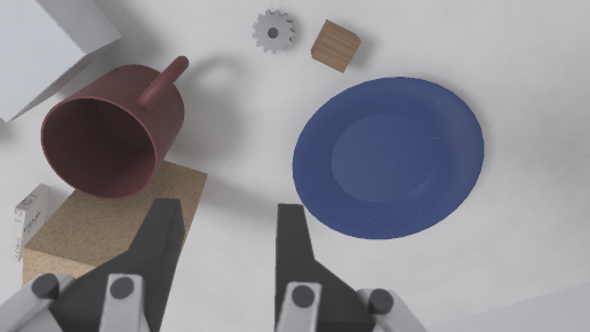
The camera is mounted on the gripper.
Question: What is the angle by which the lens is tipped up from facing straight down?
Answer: 30°

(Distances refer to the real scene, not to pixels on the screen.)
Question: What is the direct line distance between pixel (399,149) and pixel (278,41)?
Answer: 5.5 inches

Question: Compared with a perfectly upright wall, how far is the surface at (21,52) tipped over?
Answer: 90°

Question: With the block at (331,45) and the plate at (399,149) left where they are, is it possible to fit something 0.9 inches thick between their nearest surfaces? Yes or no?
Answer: No

